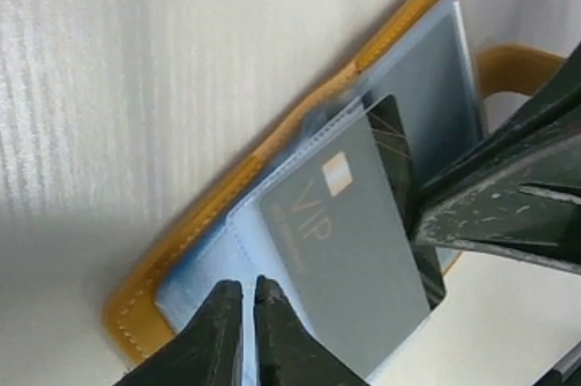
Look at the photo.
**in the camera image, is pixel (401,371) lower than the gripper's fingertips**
yep

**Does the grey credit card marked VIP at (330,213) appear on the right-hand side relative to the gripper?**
yep

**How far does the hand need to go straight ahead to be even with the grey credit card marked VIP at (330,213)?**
0.034 meters

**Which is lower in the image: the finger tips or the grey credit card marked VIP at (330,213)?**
the finger tips

